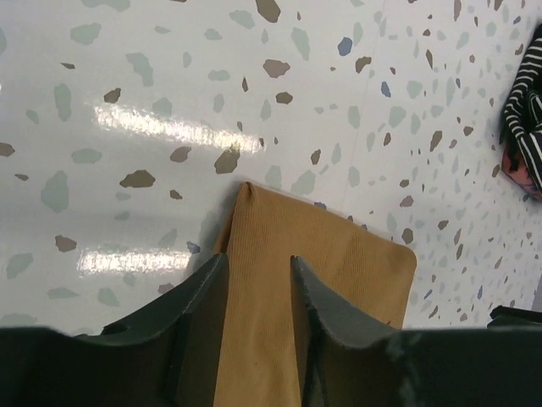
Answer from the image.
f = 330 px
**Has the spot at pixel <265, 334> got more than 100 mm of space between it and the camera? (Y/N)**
Y

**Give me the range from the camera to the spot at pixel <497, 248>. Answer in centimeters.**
I'd estimate 45.9 cm.

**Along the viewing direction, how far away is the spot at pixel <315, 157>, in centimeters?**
It's about 25.8 cm away.

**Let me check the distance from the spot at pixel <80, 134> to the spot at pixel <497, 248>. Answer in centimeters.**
Looks like 51.3 cm.

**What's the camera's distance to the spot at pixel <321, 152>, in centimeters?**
I'd estimate 26.0 cm.

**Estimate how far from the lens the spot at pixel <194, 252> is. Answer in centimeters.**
The depth is 22.1 cm.

